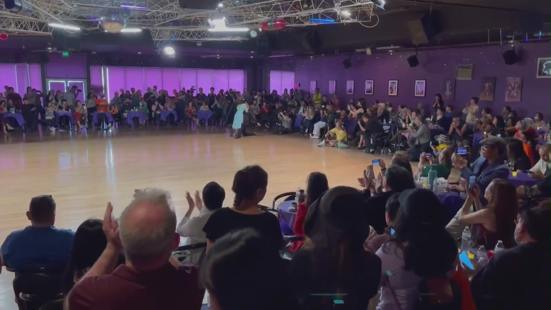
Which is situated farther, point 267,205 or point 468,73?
point 468,73

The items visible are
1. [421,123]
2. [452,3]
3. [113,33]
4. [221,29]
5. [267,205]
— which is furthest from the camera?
[113,33]

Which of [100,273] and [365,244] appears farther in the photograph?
[365,244]

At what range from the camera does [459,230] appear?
9.76 feet

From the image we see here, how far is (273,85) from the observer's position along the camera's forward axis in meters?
19.6

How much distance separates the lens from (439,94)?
38.3ft

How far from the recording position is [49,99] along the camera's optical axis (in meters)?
13.5

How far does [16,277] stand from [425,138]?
26.9ft

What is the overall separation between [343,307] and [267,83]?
18253 mm

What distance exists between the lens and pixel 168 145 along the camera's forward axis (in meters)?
10.4

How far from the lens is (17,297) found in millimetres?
2330

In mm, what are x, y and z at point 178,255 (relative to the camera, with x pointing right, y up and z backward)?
(-580, -600, -2707)

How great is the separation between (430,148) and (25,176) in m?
7.32

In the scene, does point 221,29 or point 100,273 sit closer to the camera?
point 100,273

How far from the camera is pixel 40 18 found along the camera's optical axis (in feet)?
34.4

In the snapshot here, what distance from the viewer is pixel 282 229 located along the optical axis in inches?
136

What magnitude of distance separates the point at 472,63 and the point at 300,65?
7.44 m

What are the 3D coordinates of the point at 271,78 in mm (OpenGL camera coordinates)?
(-154, 3266, -19500)

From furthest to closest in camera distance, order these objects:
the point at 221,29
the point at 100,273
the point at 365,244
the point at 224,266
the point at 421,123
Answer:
the point at 221,29, the point at 421,123, the point at 365,244, the point at 100,273, the point at 224,266

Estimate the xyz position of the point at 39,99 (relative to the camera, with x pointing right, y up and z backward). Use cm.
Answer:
(-728, 171, -1402)

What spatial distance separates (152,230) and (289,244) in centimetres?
162

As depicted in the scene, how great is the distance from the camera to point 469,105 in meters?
10.9

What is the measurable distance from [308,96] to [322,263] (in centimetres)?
1426
